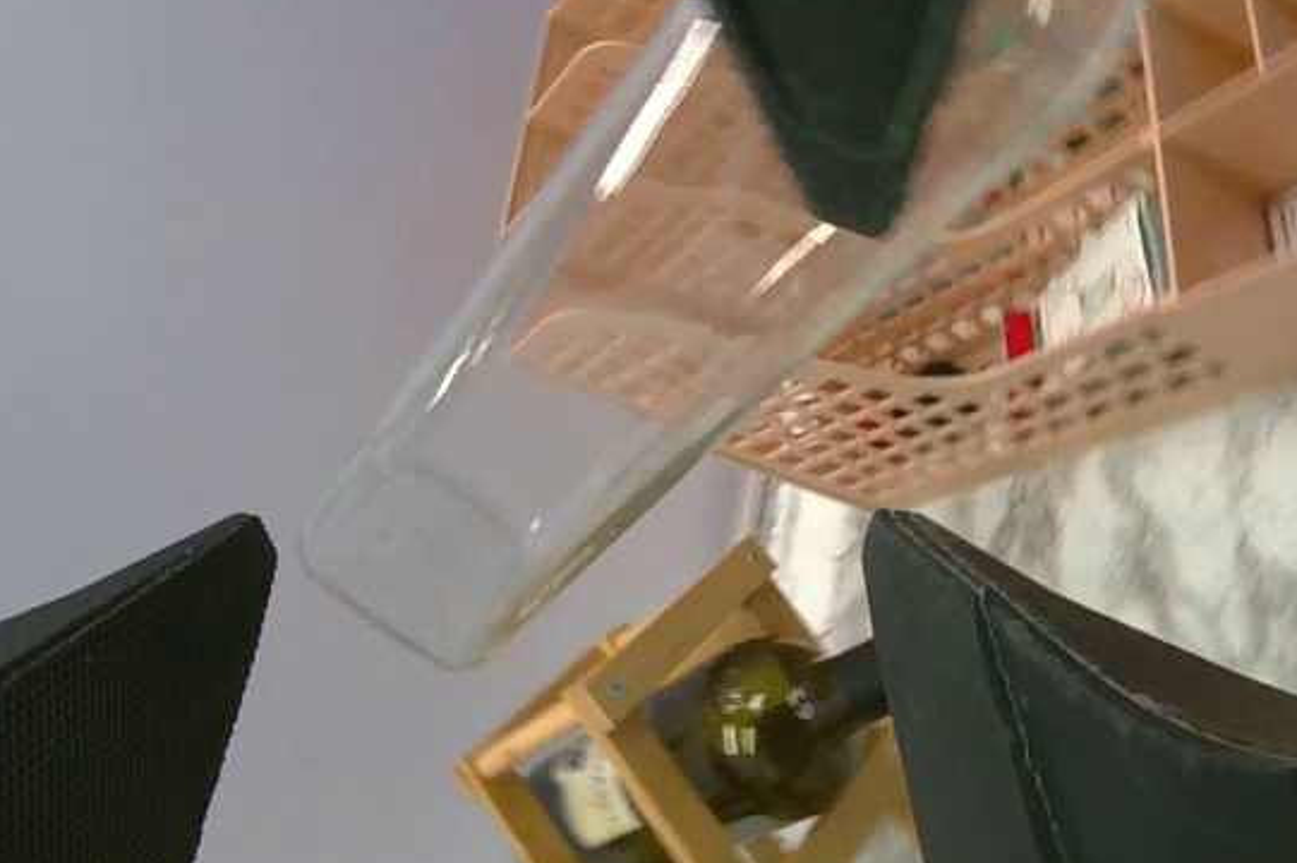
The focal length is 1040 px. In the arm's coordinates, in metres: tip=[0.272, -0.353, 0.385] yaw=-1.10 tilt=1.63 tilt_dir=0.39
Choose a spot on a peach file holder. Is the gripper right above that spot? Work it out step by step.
Peach file holder: at (1259, 99)
Going straight down, the gripper lands: right of the image
Offset right in the image: about 0.082 m (measured parallel to the ground, though from here the point appears left of the landing spot)
Offset up in the image: about 0.277 m
Image right, in the arm's axes = (cos(yaw), sin(yaw)) = (cos(-1.10), sin(-1.10)) = (0.454, -0.891)
Image up, in the arm's axes = (-sin(yaw), cos(yaw)) = (0.891, 0.454)
Move = offset right * image right + offset up * image up = 0.082 * (0.454, -0.891) + 0.277 * (0.891, 0.454) = (0.284, 0.053) m
Target = tip + move = (0.272, -0.353) + (0.284, 0.053) = (0.556, -0.300) m
Length of the move = sqrt(0.284^2 + 0.053^2) = 0.289 m
Lined up (within 0.02 m)? 0.289 >= 0.02, so no
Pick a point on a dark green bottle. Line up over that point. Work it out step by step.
Dark green bottle: at (758, 715)
Going straight down, the gripper lands: right of the image
Offset right in the image: about -0.170 m
Offset up in the image: about 0.110 m
Image right, in the arm's axes = (cos(yaw), sin(yaw)) = (cos(-1.10), sin(-1.10)) = (0.454, -0.891)
Image up, in the arm's axes = (-sin(yaw), cos(yaw)) = (0.891, 0.454)
Move = offset right * image right + offset up * image up = -0.170 * (0.454, -0.891) + 0.110 * (0.891, 0.454) = (0.021, 0.201) m
Target = tip + move = (0.272, -0.353) + (0.021, 0.201) = (0.293, -0.152) m
Length of the move = sqrt(0.021^2 + 0.201^2) = 0.202 m
Lined up to begin with (within 0.02 m)? 0.202 >= 0.02, so no
